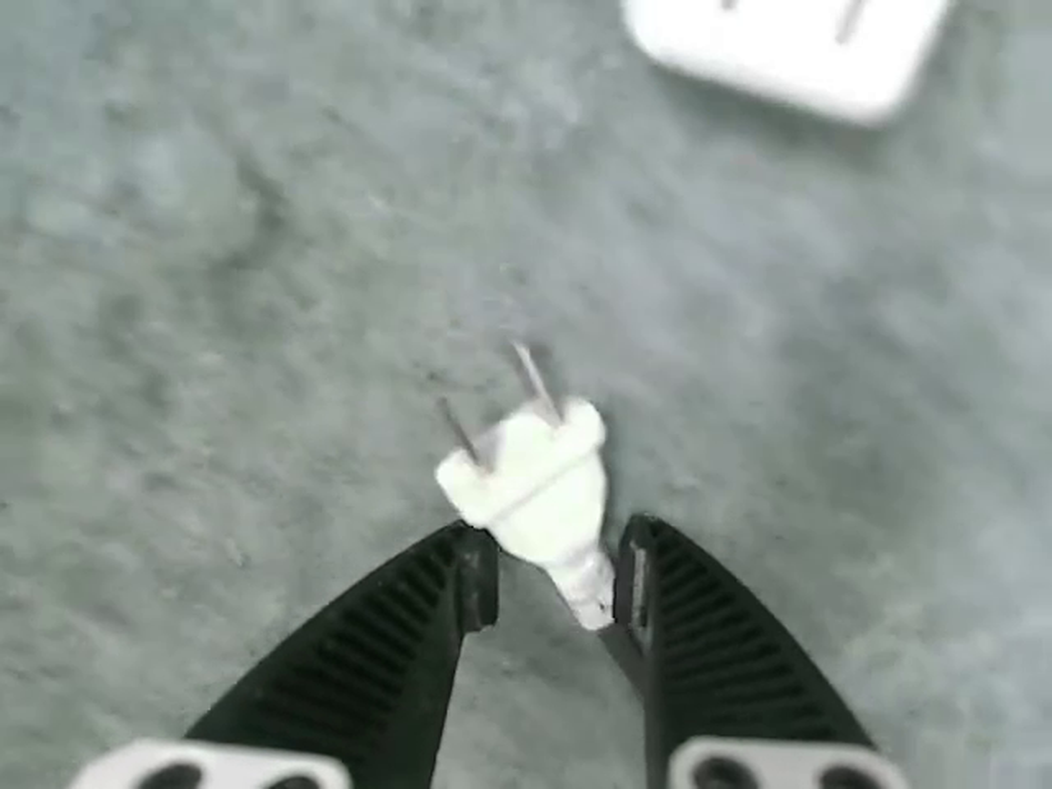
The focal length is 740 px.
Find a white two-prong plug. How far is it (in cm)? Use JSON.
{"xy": [523, 466], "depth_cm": 11.2}
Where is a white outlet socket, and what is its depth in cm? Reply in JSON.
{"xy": [788, 46], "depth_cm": 7.8}
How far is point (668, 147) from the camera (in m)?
0.10
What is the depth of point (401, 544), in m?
0.13
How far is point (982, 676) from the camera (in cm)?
14.1
